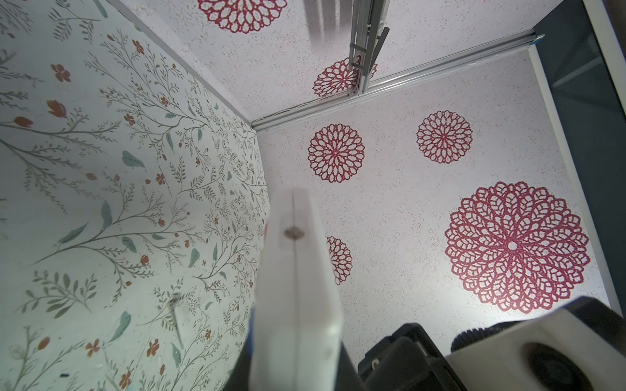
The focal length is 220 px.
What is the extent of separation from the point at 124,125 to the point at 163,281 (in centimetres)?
19.7

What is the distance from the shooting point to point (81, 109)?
235mm

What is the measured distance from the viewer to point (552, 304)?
0.664m

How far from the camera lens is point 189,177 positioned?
390 mm

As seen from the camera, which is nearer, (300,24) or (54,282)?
(54,282)

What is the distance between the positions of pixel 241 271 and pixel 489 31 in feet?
3.055

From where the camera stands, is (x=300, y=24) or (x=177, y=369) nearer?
(x=177, y=369)

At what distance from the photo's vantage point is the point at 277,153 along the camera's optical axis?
869 mm

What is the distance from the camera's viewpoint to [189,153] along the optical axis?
15.87 inches

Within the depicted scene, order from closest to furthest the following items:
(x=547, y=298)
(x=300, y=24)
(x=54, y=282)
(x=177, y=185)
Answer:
(x=54, y=282) < (x=177, y=185) < (x=300, y=24) < (x=547, y=298)

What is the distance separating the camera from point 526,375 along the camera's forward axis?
0.345 feet

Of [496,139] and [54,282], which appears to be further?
[496,139]

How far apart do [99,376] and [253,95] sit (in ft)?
2.209

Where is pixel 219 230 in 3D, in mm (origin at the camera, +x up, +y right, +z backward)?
(-69, -152, -444)

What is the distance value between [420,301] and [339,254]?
0.996 feet

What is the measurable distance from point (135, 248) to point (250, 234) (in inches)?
13.10

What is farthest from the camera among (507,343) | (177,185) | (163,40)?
(163,40)

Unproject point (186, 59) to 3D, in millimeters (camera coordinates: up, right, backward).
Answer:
(278, -239, -486)

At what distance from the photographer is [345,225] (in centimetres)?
80.5

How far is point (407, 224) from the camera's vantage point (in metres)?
0.761

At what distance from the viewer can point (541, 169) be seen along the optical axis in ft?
2.233

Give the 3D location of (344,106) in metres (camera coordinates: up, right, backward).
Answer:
(0.303, 0.186, -0.815)

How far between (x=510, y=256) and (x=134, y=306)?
0.973 meters
